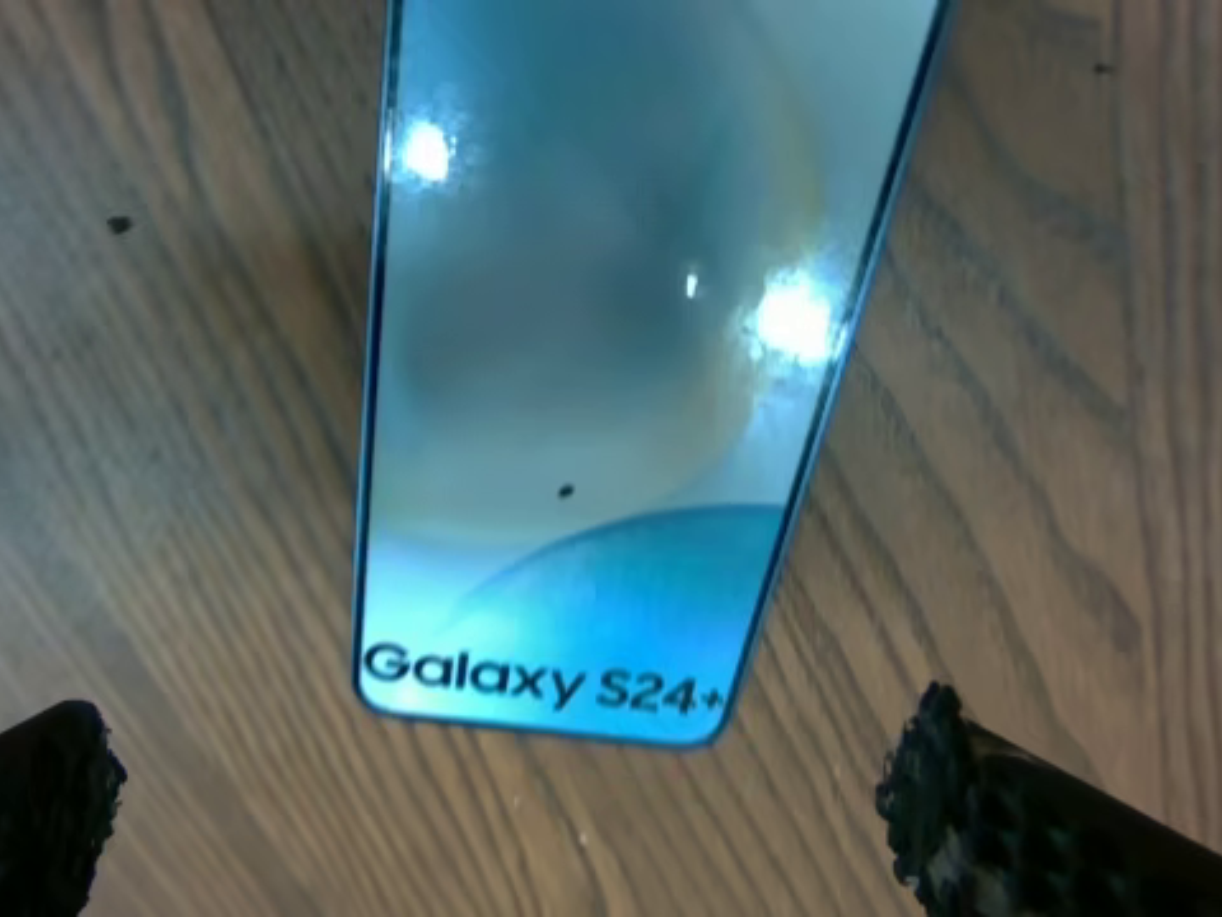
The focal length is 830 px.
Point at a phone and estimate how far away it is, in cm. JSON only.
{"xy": [642, 149], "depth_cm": 11.8}
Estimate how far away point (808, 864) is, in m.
0.193
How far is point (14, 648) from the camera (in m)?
0.168
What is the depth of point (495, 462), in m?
0.140
